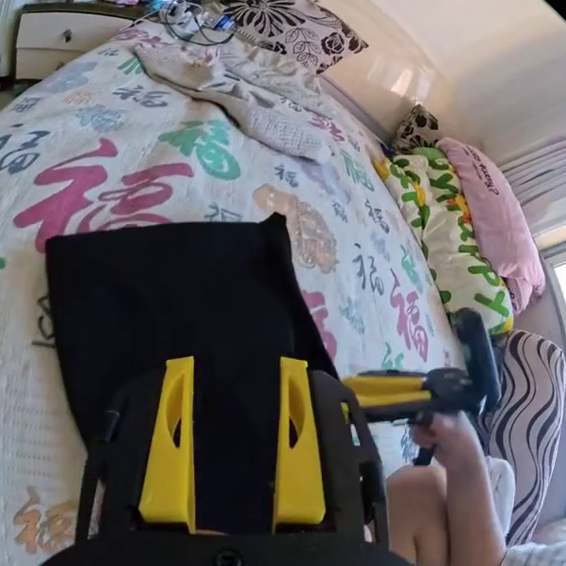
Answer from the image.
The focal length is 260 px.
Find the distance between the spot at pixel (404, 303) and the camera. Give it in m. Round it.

0.68 meters.

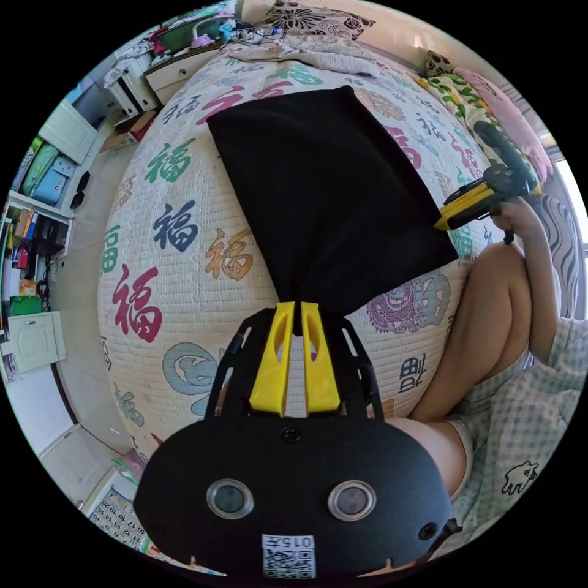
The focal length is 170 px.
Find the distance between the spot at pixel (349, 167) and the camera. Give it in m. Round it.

0.21 meters.

